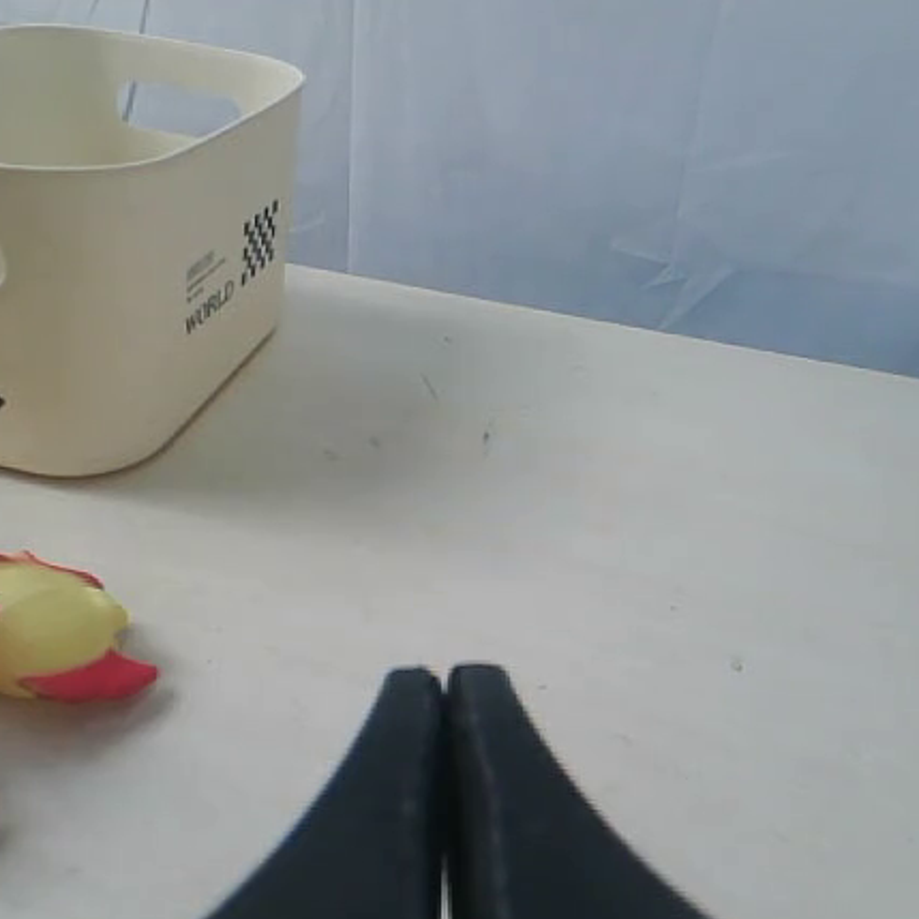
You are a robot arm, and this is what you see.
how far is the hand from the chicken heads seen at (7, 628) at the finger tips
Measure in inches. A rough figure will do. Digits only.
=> 10
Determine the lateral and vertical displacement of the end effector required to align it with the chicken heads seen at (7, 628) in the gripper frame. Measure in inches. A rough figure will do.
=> left by 5; down by 4
